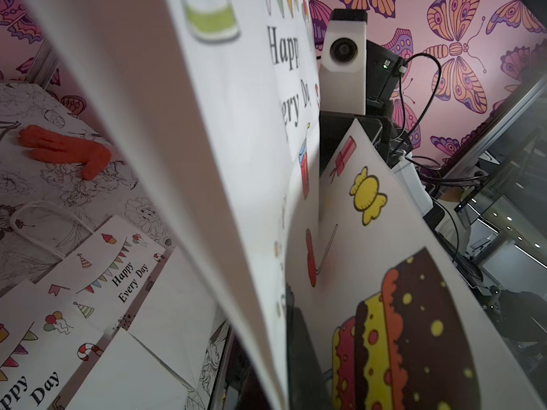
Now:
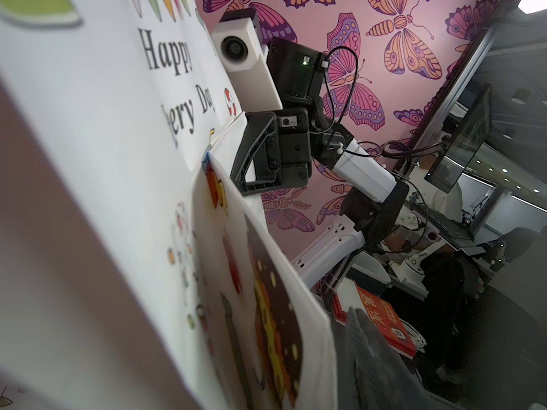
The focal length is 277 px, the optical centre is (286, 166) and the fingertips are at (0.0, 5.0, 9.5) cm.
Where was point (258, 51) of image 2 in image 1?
[364, 55]
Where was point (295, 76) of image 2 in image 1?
[373, 79]
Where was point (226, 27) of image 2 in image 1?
[341, 28]
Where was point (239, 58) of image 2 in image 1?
[345, 60]
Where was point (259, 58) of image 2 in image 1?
[363, 62]
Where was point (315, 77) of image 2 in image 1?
[390, 81]
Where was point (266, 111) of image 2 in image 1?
[347, 113]
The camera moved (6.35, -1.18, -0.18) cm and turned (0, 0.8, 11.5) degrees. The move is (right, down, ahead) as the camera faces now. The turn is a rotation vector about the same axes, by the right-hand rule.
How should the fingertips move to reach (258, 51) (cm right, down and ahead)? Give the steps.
Match in image 1: (364, 55)
Lens distortion: small
Corrected for the turn = (364, 55) rotated by (0, -0.8, -11.5) degrees = (336, 42)
Disparity in x = 336 - 258 = 78 px
Pixels from centre = 336 - 286 = 50 px
Depth = (focal length * move right - pixels from centre * move ahead) / disparity = (277 * 6.35 - 50 * (-0.18)) / 78 = (1758.95 - (-9)) / 78 = 1767.95 / 78 = 22.7 cm
Right of the camera ≈ -2.3 cm
Down from the camera ≈ -8.8 cm
Offset = (right, down, depth) - fingertips = (-2.3, -8.8, 22.7) - (0.0, 5.0, 9.5) = (-2.3, -13.8, 13.2) cm
Would the fingertips close on that exact spot? no
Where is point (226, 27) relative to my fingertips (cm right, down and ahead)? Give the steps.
Match in image 1: (341, 28)
Lens distortion: small
Corrected for the turn = (341, 28) rotated by (0, -0.8, -11.5) degrees = (308, 20)
Disparity in x = 308 - 226 = 82 px
Pixels from centre = 308 - 286 = 22 px
Depth = (focal length * move right - pixels from centre * move ahead) / disparity = (277 * 6.35 - 22 * (-0.18)) / 82 = (1758.95 - (-3.96)) / 82 = 1762.91 / 82 = 21.5 cm
Right of the camera ≈ -4.6 cm
Down from the camera ≈ -10.1 cm
Offset = (right, down, depth) - fingertips = (-4.6, -10.1, 21.5) - (0.0, 5.0, 9.5) = (-4.6, -15.1, 12.0) cm
Would the fingertips close on that exact spot? no
